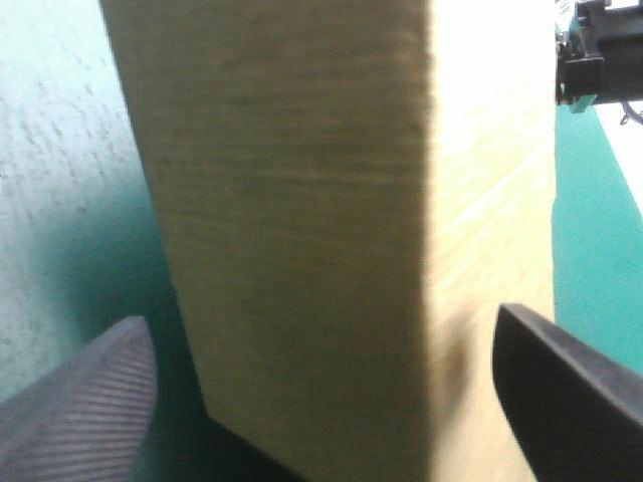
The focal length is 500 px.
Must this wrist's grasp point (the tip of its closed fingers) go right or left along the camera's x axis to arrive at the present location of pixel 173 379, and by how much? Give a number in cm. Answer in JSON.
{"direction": "left", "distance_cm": 9.0}

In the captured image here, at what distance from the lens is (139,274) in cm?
31.2

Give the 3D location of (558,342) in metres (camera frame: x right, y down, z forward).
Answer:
(0.046, 0.024, 0.095)

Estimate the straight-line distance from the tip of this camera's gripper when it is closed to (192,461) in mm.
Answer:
226

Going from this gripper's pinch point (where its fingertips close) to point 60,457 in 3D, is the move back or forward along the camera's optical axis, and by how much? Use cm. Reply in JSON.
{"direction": "back", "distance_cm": 4.0}

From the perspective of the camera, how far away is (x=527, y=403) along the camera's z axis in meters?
0.103

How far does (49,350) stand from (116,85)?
0.173 meters

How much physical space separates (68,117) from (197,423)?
0.675 ft

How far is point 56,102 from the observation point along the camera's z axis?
31.1 centimetres

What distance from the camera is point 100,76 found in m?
0.332

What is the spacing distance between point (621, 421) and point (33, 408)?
0.089m

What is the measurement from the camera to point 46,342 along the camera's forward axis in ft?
0.899

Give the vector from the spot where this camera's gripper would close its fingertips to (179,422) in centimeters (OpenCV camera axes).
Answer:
(-8.5, 9.3, 18.1)

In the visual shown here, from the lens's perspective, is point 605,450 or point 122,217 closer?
point 605,450

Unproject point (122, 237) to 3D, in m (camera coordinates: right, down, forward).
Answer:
(-0.122, 0.013, 0.312)

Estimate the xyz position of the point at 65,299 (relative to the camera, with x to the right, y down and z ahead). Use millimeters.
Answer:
(-143, 48, 285)

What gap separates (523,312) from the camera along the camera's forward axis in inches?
4.34

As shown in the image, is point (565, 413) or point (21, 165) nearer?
point (565, 413)

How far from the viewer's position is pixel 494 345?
0.388 ft

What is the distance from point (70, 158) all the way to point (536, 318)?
28.7cm

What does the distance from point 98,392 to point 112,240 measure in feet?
0.763

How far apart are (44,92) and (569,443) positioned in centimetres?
32.7

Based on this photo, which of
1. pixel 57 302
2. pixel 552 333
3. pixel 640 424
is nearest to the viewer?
pixel 640 424

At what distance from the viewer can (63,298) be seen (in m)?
0.284

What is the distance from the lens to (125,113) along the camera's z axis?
33.5cm

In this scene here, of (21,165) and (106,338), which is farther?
(21,165)

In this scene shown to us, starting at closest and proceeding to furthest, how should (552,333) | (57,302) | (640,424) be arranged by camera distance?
(640,424) < (552,333) < (57,302)
